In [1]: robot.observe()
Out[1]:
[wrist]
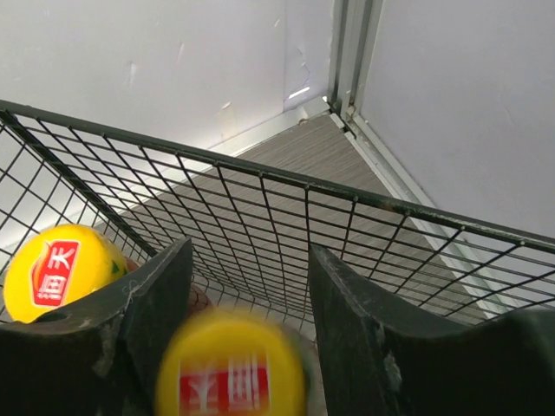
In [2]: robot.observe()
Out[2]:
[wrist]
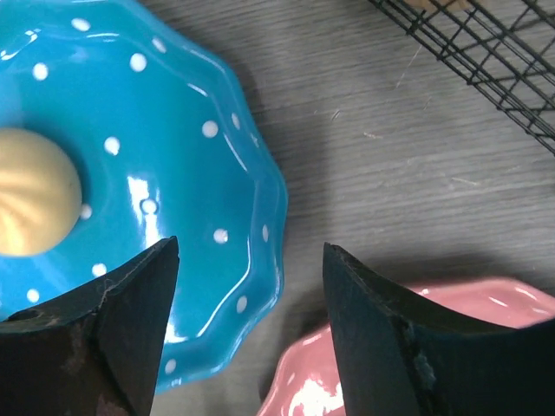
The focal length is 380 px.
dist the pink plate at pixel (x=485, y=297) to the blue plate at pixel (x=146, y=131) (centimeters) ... 17.4
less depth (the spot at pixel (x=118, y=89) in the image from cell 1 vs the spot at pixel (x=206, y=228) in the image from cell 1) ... spot at pixel (x=118, y=89) in the image from cell 1
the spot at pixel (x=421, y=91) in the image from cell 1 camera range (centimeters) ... 33.4
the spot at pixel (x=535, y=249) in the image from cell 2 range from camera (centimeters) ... 18.0
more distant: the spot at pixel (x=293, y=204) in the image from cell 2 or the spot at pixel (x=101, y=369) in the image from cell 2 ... spot at pixel (x=293, y=204) in the image from cell 2
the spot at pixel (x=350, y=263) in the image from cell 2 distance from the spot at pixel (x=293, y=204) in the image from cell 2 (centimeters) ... 7.0
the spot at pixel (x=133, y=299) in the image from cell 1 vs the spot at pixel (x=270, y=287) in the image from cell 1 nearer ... spot at pixel (x=133, y=299) in the image from cell 1
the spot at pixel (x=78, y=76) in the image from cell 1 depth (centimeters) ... 27.1
